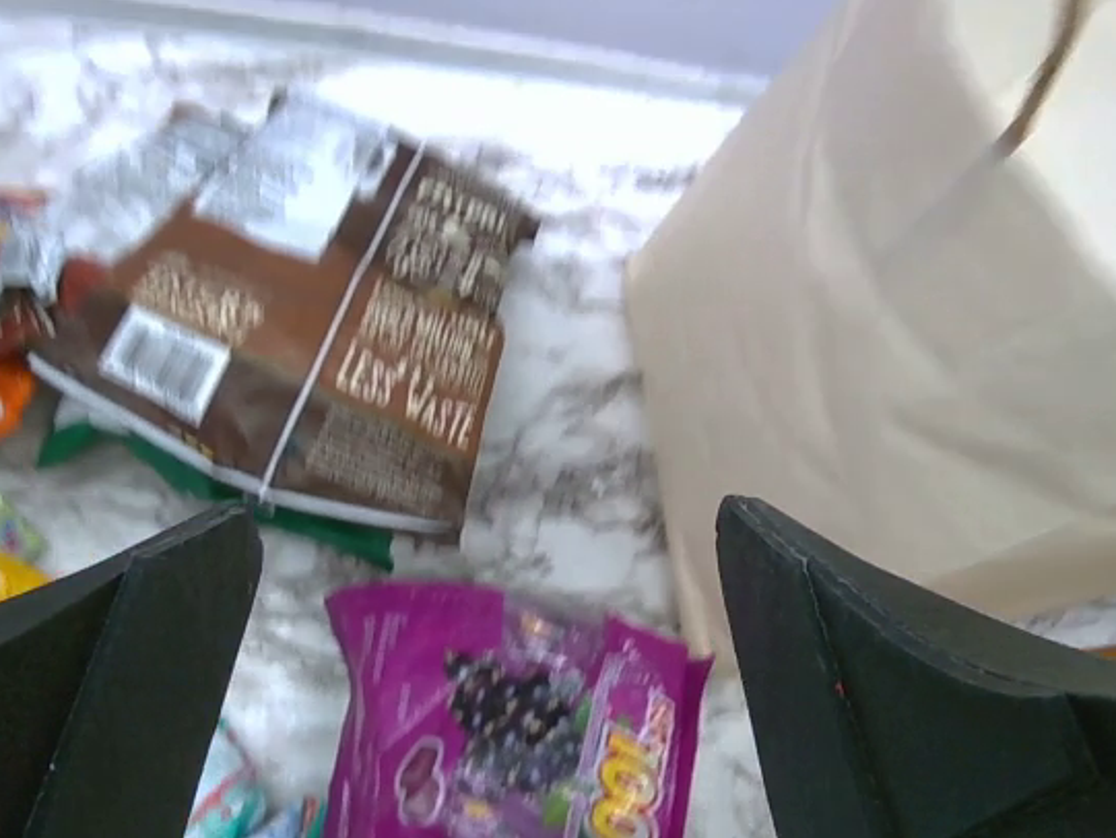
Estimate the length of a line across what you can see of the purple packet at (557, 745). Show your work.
True size ≈ 15.9 cm
Opposite edges: (340, 737), (697, 751)
Size in the image = √((697 - 340)² + (751 - 737)²) = 357 px
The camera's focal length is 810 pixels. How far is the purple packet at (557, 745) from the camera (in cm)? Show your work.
Depth = focal length · true size / size in the image = 810 · 15.9 / 357 = 36.1 cm
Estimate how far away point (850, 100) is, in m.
0.285
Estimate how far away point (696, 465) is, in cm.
39.8
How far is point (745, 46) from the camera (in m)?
0.613
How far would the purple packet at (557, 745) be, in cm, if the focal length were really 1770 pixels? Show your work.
Depth = focal length · true size / size in the image = 1770 · 15.9 / 357 = 78.8 cm
